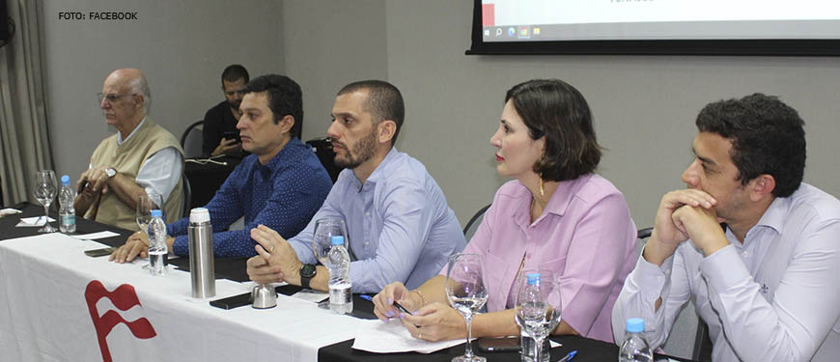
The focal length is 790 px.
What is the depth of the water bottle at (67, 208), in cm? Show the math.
Edges: (66, 175), (67, 234)
Actual size ≈ 22.1 cm
Apparent size = √((67 − 66)² + (234 − 175)²) = 59 px
Distance = focal length × actual size / apparent size = 790 × 22.1 / 59 = 295.9 cm
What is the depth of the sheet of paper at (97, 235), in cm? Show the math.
Edges: (73, 238), (116, 232)
Actual size ≈ 15.7 cm
Apparent size = √((116 − 73)² + (238 − 232)²) = 43 px
Distance = focal length × actual size / apparent size = 790 × 15.7 / 43 = 288.4 cm
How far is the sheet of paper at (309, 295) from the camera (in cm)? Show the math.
Edges: (295, 293), (327, 299)
Actual size ≈ 8.5 cm
Apparent size = √((327 − 295)² + (299 − 293)²) = 33 px
Distance = focal length × actual size / apparent size = 790 × 8.5 / 33 = 203.5 cm
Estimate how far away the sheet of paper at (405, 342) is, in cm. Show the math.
Edges: (354, 337), (465, 339)
Actual size ≈ 23.9 cm
Apparent size = √((465 − 354)² + (339 − 337)²) = 111 px
Distance = focal length × actual size / apparent size = 790 × 23.9 / 111 = 170.1 cm
